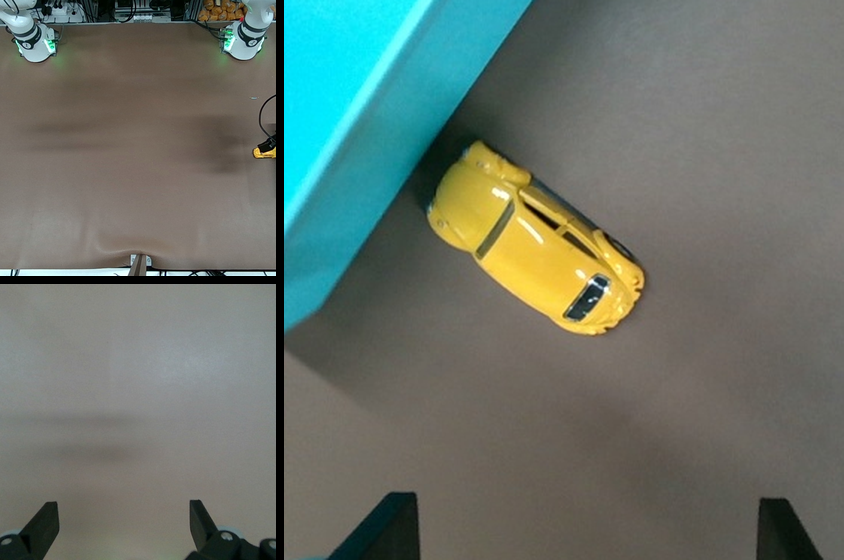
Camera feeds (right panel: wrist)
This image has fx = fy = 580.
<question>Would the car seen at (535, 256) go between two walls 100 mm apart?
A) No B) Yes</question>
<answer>B)</answer>
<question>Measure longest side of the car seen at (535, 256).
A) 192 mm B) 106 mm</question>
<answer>B)</answer>
